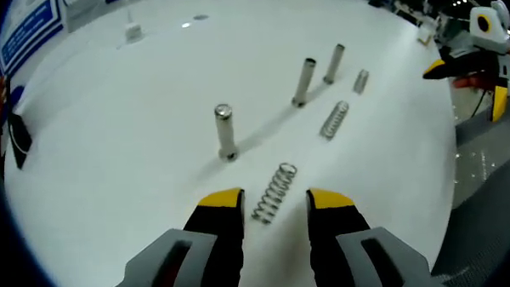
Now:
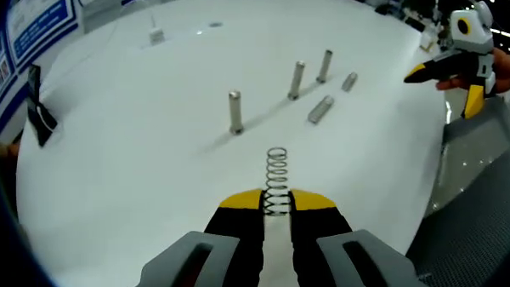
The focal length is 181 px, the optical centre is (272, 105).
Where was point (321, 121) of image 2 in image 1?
[336, 134]
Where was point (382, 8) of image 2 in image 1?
[375, 0]
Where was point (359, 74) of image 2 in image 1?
[370, 72]
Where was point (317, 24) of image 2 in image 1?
[314, 16]
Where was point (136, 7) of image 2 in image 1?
[120, 4]
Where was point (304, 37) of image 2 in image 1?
[303, 29]
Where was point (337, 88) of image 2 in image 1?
[349, 89]
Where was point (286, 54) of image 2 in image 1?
[285, 49]
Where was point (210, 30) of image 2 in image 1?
[197, 23]
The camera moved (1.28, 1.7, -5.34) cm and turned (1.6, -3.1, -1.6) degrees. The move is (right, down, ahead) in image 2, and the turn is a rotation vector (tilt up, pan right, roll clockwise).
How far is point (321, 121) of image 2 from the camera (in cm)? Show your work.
Match in image 1: (336, 134)
Lens distortion: small
With the camera's turn undone = (336, 134) rotated by (-1.6, 3.1, 1.6) degrees = (347, 142)
Parallax in x = 347 − 321 = 26 px
Pixels from centre = 347 − 272 = 75 px
Depth = (focal length × move right − pixels from centre × move ahead) / parallax = (181 × 1.28 − 75 × (-5.34)) / 26 = (231.68 − (-400.5)) / 26 = 632.18 / 26 = 24.3 cm
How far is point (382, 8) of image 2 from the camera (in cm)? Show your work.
Match in image 1: (375, 0)
Lens distortion: too large to triangulate
Depth ≈ 115.0 cm
